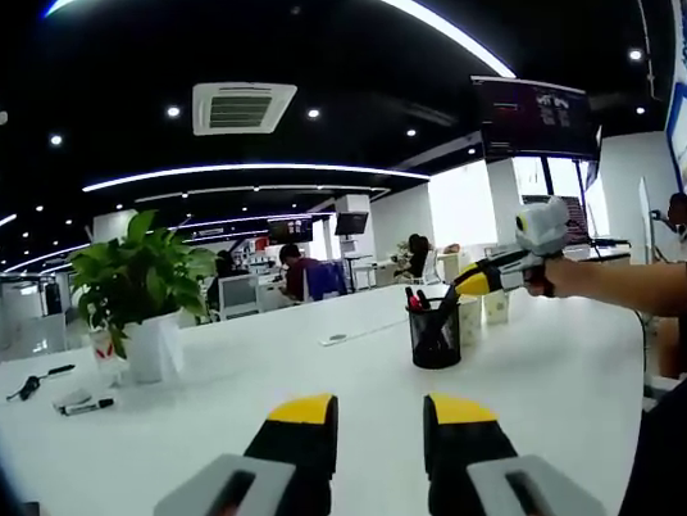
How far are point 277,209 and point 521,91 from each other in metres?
5.746

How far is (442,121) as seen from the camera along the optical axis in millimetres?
3544

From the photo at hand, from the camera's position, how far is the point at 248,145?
12.000ft

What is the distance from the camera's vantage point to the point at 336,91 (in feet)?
8.915

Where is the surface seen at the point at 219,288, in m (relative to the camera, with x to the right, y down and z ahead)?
(-1.248, 0.279, 2.500)

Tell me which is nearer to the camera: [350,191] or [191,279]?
[191,279]

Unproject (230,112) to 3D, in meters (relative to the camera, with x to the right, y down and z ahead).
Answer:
(-1.152, -1.441, 2.227)

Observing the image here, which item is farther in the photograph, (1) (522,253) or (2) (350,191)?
(2) (350,191)

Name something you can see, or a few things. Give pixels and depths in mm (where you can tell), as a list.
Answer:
- potted plant [141, 303]
- white table [376, 403]: 307 mm
- loose black marker [85, 407]
- black mesh pen holder [435, 335]

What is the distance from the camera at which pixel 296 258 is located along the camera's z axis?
9.345 ft

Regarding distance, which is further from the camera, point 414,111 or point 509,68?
point 414,111

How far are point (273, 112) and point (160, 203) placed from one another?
13.716 ft

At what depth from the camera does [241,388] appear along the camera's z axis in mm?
390

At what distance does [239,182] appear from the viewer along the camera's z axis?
16.607 ft

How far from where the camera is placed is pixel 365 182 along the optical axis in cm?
558.0

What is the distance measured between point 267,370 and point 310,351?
4.52 inches

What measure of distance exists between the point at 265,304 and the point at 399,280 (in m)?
1.640

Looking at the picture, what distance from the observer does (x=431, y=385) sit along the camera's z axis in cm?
32.8
